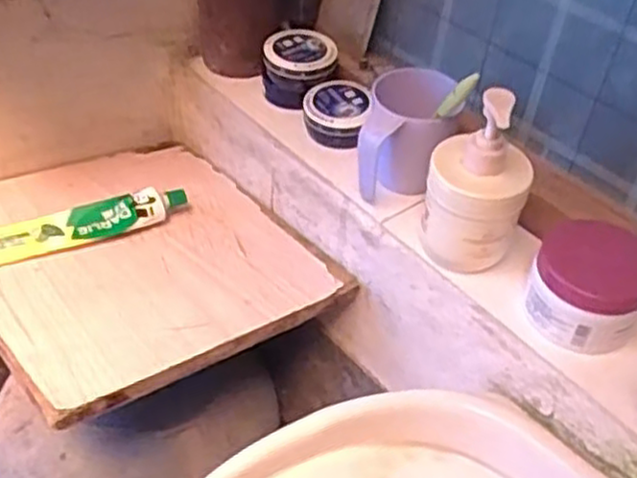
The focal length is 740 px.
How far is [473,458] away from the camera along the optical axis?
57.6 cm

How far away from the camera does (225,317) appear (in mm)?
635

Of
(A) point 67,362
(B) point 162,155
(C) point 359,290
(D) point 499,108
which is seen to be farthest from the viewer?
(B) point 162,155

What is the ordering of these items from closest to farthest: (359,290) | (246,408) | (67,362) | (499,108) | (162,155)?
(499,108), (67,362), (359,290), (246,408), (162,155)

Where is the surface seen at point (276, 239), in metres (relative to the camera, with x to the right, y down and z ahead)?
(-0.042, 0.000, 0.747)

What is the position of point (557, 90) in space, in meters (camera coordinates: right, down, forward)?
(0.207, -0.128, 0.639)

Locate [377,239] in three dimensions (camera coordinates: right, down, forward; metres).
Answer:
(0.052, 0.000, 0.656)

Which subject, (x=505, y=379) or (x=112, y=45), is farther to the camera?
(x=112, y=45)

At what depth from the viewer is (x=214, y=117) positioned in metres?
0.805

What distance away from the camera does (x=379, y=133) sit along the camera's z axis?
1.985 ft

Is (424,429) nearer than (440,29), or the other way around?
(424,429)

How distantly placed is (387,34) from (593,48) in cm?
22.9

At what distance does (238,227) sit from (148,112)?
0.208 meters

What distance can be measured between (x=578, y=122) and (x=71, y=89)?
511 millimetres

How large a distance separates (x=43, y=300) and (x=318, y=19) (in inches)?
16.10

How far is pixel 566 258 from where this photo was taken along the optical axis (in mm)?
555

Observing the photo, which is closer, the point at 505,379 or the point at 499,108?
the point at 499,108

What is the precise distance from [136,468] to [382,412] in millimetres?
290

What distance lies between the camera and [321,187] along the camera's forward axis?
700mm

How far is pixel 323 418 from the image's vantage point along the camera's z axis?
1.792ft

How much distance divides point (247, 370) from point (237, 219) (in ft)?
0.532

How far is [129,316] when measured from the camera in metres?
0.630

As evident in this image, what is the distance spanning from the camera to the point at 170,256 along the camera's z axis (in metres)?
0.696
